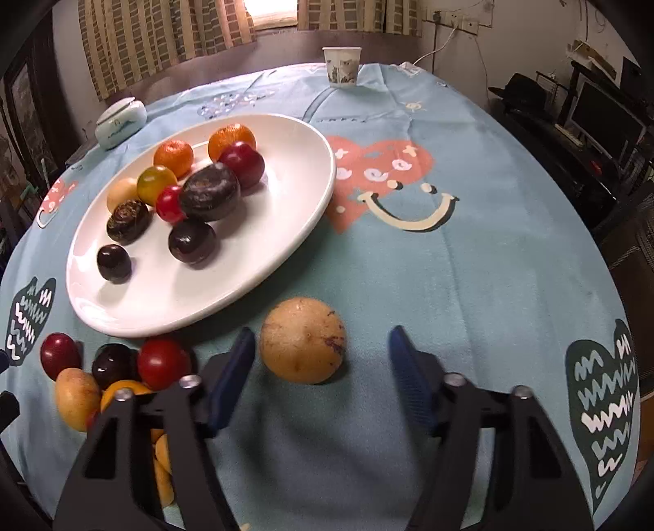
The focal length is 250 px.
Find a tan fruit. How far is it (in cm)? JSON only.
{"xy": [303, 334], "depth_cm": 10.1}
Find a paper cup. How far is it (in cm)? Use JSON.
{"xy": [341, 59], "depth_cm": 32.9}
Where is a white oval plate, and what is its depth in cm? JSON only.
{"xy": [166, 293], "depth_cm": 14.4}
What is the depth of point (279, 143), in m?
0.220
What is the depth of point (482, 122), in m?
0.248
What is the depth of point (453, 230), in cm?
16.2
